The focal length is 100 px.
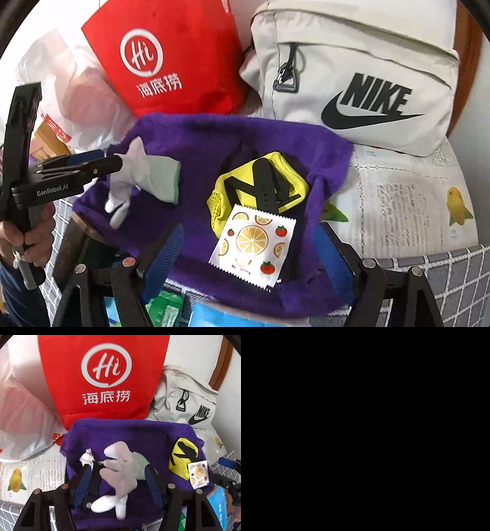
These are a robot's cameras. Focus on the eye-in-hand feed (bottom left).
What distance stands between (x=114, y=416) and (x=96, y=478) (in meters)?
0.14

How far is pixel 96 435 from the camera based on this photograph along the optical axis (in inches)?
9.06

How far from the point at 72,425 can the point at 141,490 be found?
0.20 metres

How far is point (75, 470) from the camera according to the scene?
154 millimetres

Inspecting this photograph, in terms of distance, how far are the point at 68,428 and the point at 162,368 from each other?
26.2 centimetres

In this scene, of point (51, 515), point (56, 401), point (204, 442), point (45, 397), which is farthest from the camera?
point (204, 442)

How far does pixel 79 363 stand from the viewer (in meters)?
0.13

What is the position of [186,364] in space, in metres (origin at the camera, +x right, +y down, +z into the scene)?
(0.275, -0.290, 0.287)

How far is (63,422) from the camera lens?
8.81 inches

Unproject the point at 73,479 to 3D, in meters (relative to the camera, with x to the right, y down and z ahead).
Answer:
(-0.043, 0.042, 0.079)

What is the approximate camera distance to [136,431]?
9.76 inches

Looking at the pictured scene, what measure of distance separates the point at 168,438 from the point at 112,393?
6.72 inches

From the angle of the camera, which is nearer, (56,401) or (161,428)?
(56,401)

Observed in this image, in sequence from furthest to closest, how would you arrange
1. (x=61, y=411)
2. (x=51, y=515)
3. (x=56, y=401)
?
1. (x=61, y=411)
2. (x=56, y=401)
3. (x=51, y=515)

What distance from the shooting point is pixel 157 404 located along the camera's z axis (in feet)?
0.91

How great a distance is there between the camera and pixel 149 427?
0.813 ft

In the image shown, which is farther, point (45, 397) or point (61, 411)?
point (45, 397)

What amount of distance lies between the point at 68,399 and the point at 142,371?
0.15 metres

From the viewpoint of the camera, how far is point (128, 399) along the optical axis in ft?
0.69

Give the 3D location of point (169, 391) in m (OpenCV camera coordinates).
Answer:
(0.134, -0.115, 0.240)

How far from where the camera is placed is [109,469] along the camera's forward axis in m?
0.15

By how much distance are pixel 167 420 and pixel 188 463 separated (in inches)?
5.46

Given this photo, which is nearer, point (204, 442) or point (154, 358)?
point (154, 358)
